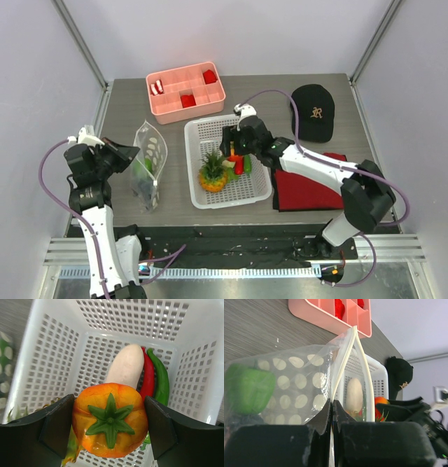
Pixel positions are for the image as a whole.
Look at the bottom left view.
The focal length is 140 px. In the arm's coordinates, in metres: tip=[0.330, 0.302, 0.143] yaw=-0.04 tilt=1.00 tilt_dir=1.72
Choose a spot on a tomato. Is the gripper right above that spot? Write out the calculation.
Tomato: pixel (110, 420)
Where the gripper would land: (109, 399)
Error right in the picture ≈ 0.012 m
Error up in the picture ≈ -0.016 m
Picture right, in the arm's axes = (cos(yaw), sin(yaw)) = (cos(-0.04), sin(-0.04)) = (0.999, -0.040)
Picture up, in the arm's axes = (-sin(yaw), cos(yaw)) = (0.040, 0.999)
Move = error right × picture right + error up × picture up = 0.012 × (0.999, -0.040) + (-0.016) × (0.040, 0.999) = (0.011, -0.016) m
New position = tip + move = (0.330, 0.302) + (0.011, -0.016) = (0.341, 0.286) m
Length of the move = √(0.011² + (-0.016)²) = 0.019 m
Lined up (within 0.02 m)? 0.019 < 0.02, so yes
